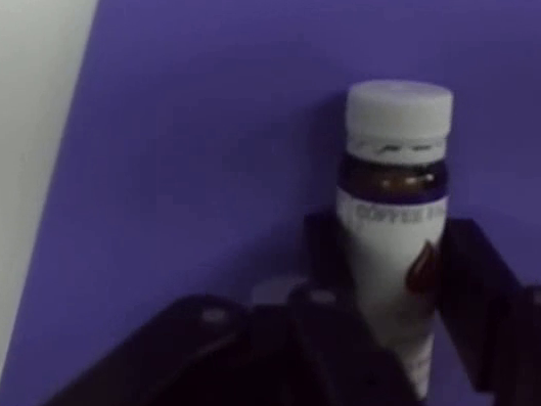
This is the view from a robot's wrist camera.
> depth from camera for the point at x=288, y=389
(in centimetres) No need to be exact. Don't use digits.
twelve centimetres
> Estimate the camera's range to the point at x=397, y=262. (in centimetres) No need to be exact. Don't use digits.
sixteen centimetres
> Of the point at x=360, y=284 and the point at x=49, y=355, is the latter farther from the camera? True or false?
true
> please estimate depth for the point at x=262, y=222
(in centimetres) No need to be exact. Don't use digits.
eighteen centimetres
